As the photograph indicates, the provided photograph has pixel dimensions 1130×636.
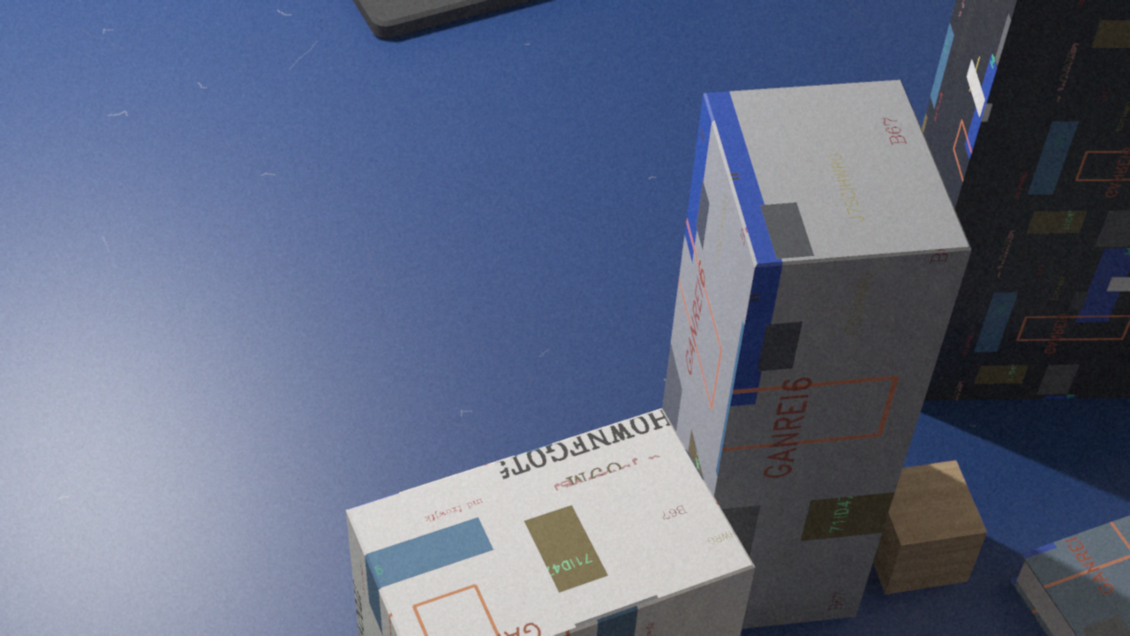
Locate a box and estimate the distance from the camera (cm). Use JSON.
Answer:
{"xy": [809, 327], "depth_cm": 52.7}

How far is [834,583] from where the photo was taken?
64.6cm

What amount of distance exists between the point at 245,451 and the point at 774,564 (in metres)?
0.230

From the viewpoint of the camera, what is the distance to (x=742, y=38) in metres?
0.902

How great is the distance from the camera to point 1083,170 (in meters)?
0.639

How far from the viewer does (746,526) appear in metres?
0.607

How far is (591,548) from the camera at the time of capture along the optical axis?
49.3 cm

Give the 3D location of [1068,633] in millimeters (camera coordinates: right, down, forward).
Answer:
(195, 122, 654)

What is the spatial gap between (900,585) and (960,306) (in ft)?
0.384

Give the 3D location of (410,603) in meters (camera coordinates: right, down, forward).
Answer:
(-0.044, 0.081, 0.478)

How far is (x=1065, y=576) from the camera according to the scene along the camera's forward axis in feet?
2.170

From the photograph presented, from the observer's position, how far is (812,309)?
52.1 centimetres

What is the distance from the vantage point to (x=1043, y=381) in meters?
0.735

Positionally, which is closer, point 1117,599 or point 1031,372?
point 1117,599

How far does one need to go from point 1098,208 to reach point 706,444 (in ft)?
0.621

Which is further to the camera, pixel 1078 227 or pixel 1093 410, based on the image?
pixel 1093 410

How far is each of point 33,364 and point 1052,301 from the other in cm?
43.5

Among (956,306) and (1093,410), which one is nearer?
(956,306)
